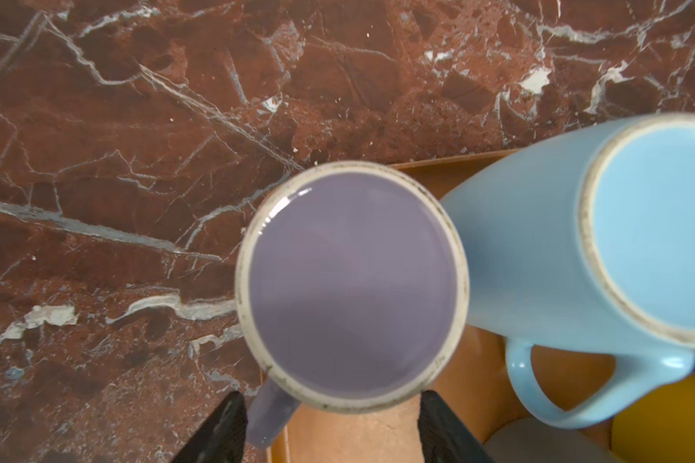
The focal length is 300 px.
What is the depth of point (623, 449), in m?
0.161
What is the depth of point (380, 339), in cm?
9.2
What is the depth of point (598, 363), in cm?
17.3
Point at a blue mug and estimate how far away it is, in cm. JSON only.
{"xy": [605, 226], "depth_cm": 7.7}
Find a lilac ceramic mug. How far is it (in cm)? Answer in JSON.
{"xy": [352, 278], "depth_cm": 9.4}
